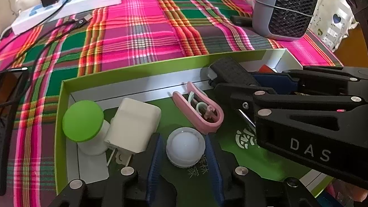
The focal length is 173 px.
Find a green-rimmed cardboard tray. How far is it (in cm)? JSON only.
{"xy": [137, 73], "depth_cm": 14.0}
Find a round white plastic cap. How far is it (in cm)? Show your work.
Pixel: (186, 146)
Opposite edges: (185, 126), (185, 168)
Size in pixels = 168 - 126 = 42 px
Actual size: about 3.0 cm
Distance = focal length * actual size / size in pixels = 173 * 3.0 / 42 = 12.4 cm
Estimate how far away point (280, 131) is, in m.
0.067
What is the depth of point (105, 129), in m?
0.116
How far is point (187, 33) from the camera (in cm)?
22.5
